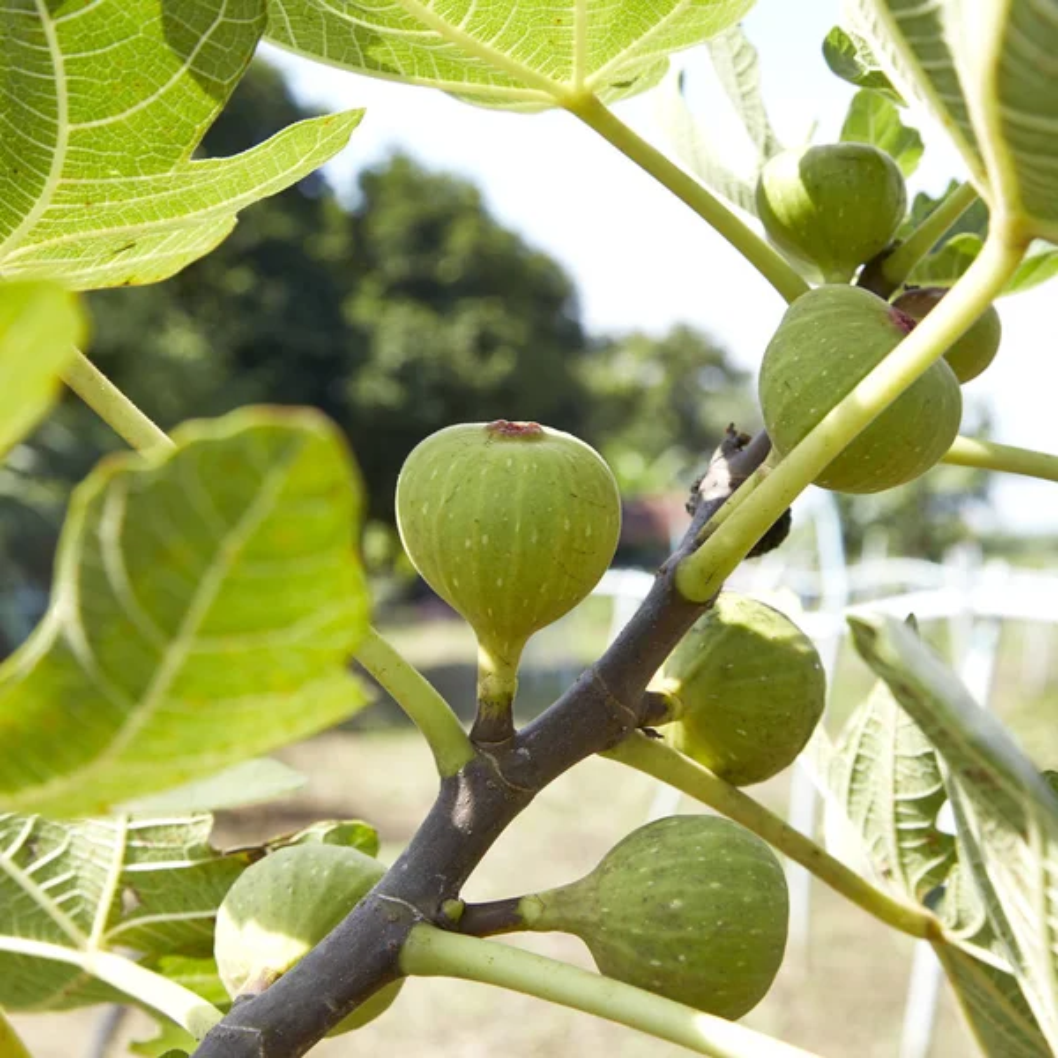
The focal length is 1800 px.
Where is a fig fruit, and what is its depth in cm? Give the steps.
Pixel: (506, 529)
Edge pixels: (499, 420), (506, 706)
Apparent size = sqrt((506 - 499)^2 + (706 - 420)^2) = 286 px
True size ≈ 5.9 cm
Distance = focal length * true size / apparent size = 1800 * 5.9 / 286 = 37.1 cm
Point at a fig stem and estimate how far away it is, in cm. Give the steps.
Pixel: (849, 420)
Edge pixels: (679, 593), (1021, 237)
Apparent size = sqrt((1021 - 679)^2 + (593 - 237)^2) = 494 px
True size ≈ 9.2 cm
Distance = focal length * true size / apparent size = 1800 * 9.2 / 494 = 33.5 cm
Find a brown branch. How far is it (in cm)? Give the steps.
Pixel: (482, 804)
Edge pixels: (260, 1053), (767, 445)
Apparent size = sqrt((767 - 260)^2 + (1053 - 445)^2) = 792 px
True size ≈ 15.6 cm
Distance = focal length * true size / apparent size = 1800 * 15.6 / 792 = 35.5 cm
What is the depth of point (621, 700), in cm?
37.0
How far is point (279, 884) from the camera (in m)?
0.385
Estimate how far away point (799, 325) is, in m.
0.376
